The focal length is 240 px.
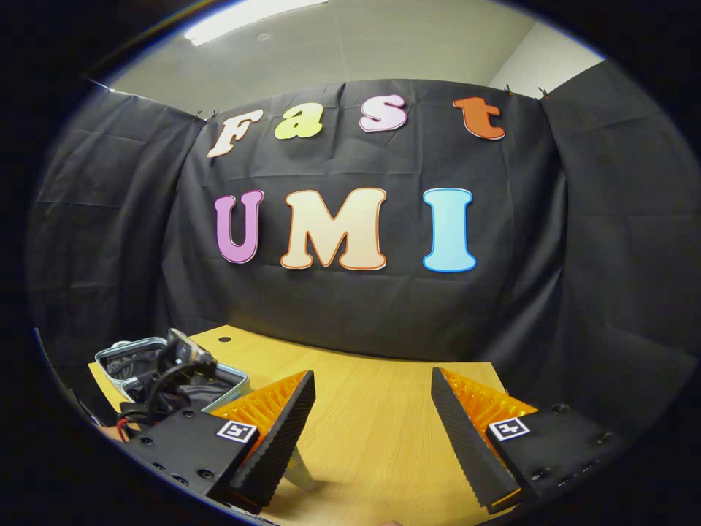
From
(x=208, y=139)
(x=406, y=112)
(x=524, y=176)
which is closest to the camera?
(x=524, y=176)

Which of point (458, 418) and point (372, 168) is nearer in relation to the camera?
point (458, 418)

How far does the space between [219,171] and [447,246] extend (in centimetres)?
107.8

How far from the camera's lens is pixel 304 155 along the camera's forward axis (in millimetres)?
823

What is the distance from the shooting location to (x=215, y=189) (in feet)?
3.02

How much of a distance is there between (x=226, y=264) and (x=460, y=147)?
1059 millimetres

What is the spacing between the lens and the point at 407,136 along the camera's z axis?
734 millimetres

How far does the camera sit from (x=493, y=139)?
63.9 cm

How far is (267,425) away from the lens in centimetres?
7.8

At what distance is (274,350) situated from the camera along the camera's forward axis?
78.3 centimetres

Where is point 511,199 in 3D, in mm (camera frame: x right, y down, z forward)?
(542, -256, 630)

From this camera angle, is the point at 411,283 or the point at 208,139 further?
the point at 208,139

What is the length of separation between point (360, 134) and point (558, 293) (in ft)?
3.36

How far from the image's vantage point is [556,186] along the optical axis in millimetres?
571

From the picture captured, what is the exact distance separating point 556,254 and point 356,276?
73.3 centimetres

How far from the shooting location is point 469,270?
0.67m

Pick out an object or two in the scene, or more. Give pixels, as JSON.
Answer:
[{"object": "suitcase", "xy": [228, 374]}]

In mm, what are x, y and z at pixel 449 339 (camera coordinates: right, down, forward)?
(332, 296, 701)
